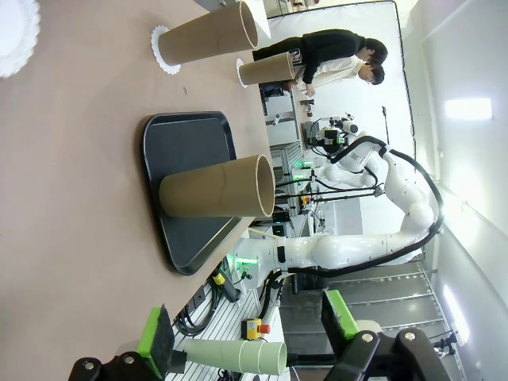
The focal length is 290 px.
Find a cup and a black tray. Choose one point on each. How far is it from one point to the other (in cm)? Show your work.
Cup: at (235, 188), depth ≈ 36.5 cm
Black tray: at (187, 140), depth ≈ 50.4 cm
Difference in the image plane ≈ 12.9 cm
Depth difference = 50.4 − 36.5 = 13.9 cm
Total distance = √(difference in the image plane² + depth difference²) = √(12.9² + 13.9²) = 19.0 cm
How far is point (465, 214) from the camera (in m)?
3.17
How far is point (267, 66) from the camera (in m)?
0.80
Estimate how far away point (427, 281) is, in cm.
394.0
